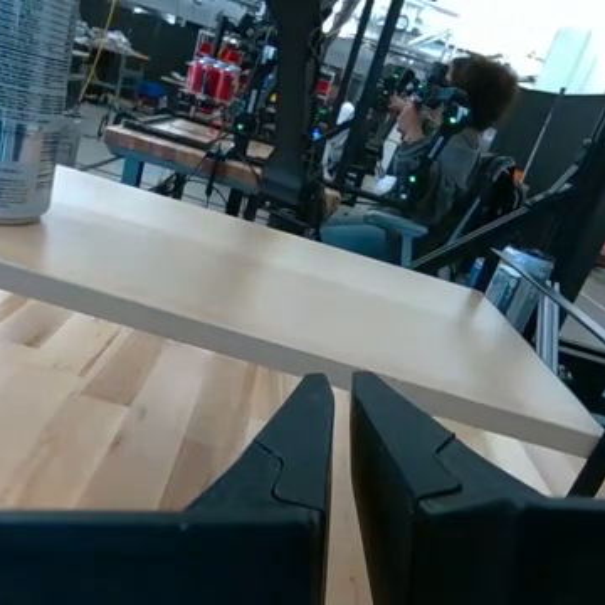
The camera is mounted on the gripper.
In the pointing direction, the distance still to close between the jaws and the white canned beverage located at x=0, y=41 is 6.0 inches.
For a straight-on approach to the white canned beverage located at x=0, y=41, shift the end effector 5.1 inches to the left and 3.3 inches up.
